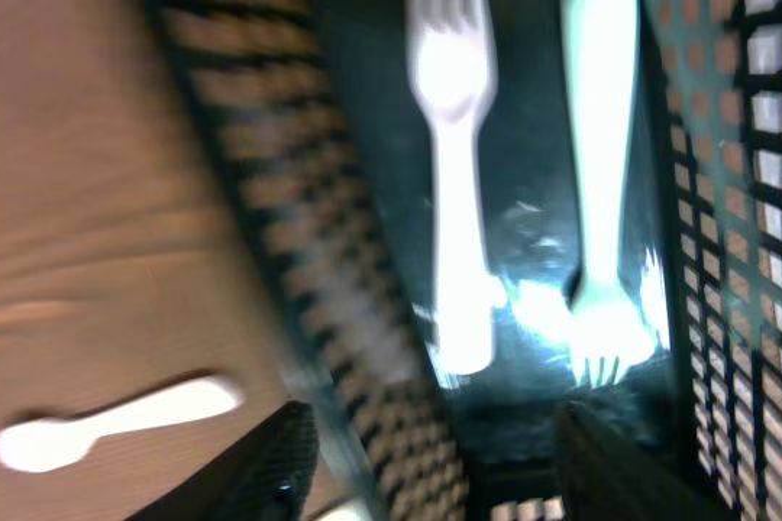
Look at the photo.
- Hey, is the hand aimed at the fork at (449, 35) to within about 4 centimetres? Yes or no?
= No.
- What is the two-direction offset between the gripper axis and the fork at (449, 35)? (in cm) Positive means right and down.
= [0.9, -7.1]
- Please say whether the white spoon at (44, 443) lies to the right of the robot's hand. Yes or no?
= No.
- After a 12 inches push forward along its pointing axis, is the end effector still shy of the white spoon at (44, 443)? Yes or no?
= No.
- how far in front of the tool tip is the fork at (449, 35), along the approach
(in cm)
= 11.7
